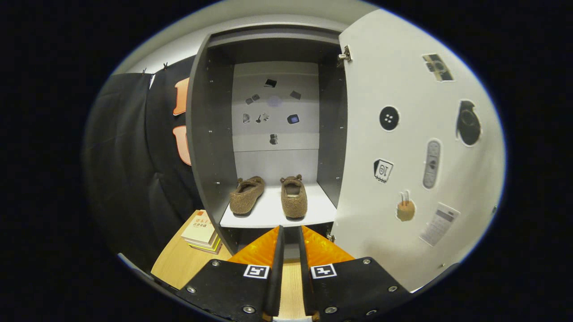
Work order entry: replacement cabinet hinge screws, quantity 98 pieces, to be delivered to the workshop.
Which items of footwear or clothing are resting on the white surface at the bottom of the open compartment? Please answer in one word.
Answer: Shoes
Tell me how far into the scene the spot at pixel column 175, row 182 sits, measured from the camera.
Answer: 84.3 cm.
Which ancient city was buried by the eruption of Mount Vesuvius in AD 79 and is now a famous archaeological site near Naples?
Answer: Pompeii
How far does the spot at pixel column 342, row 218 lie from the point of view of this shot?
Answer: 36.6 cm.
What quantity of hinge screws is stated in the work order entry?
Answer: 98 pieces
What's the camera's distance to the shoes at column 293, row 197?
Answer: 39.7 cm.
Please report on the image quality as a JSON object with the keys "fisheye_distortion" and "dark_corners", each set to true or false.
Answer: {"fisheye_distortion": true, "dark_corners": true}
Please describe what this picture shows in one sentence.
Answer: A wide-angle view from a gripper shows an open cabinet with a pair of brown shoes inside, a white door bearing several stickers, and a dark curtain to the left.
